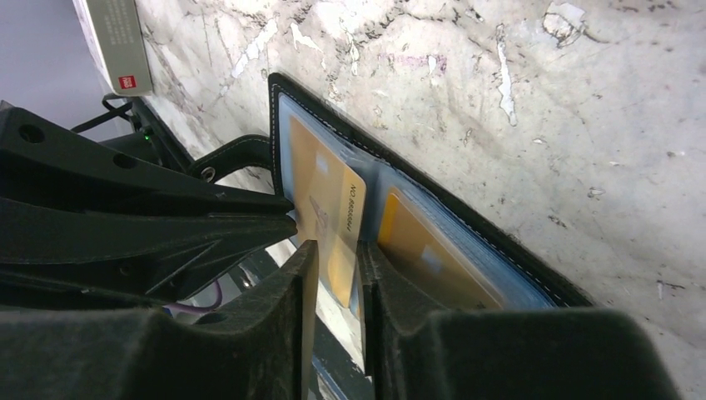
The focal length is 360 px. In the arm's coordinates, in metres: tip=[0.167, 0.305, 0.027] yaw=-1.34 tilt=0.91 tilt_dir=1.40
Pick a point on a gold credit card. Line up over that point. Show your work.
Gold credit card: at (330, 187)
Where the gripper would land: (369, 230)
Offset right in the picture ≈ -0.013 m
Offset up in the picture ≈ 0.020 m
Picture right, in the arm's axes = (cos(yaw), sin(yaw)) = (cos(-1.34), sin(-1.34)) = (0.229, -0.973)
Picture up, in the arm's axes = (-sin(yaw), cos(yaw)) = (0.973, 0.229)
Move = offset right × picture right + offset up × picture up = -0.013 × (0.229, -0.973) + 0.020 × (0.973, 0.229) = (0.016, 0.017) m
Goal = tip + move = (0.167, 0.305) + (0.016, 0.017) = (0.183, 0.322) m
Length of the move = √(0.016² + 0.017²) = 0.023 m
Lined up before moving (within 0.02 m)? 0.023 ≥ 0.02, so no
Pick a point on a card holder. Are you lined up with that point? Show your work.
Card holder: at (371, 158)
Where the gripper would land: (369, 230)
Offset right in the picture ≈ 0.007 m
Offset up in the picture ≈ 0.039 m
Picture right, in the arm's axes = (cos(yaw), sin(yaw)) = (cos(-1.34), sin(-1.34)) = (0.229, -0.973)
Picture up, in the arm's axes = (-sin(yaw), cos(yaw)) = (0.973, 0.229)
Move = offset right × picture right + offset up × picture up = 0.007 × (0.229, -0.973) + 0.039 × (0.973, 0.229) = (0.040, 0.002) m
Goal = tip + move = (0.167, 0.305) + (0.040, 0.002) = (0.207, 0.307) m
Length of the move = √(0.040² + 0.002²) = 0.040 m
Lined up (within 0.02 m)? 0.040 ≥ 0.02, so no
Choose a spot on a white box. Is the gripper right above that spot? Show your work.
White box: at (109, 20)
Where the gripper would land: (369, 230)
Offset right in the picture ≈ -0.279 m
Offset up in the picture ≈ 0.064 m
Picture right, in the arm's axes = (cos(yaw), sin(yaw)) = (cos(-1.34), sin(-1.34)) = (0.229, -0.973)
Picture up, in the arm's axes = (-sin(yaw), cos(yaw)) = (0.973, 0.229)
Move = offset right × picture right + offset up × picture up = -0.279 × (0.229, -0.973) + 0.064 × (0.973, 0.229) = (-0.002, 0.286) m
Goal = tip + move = (0.167, 0.305) + (-0.002, 0.286) = (0.165, 0.591) m
Length of the move = √((-0.002)² + 0.286²) = 0.286 m
Lined up (within 0.02 m)? 0.286 ≥ 0.02, so no
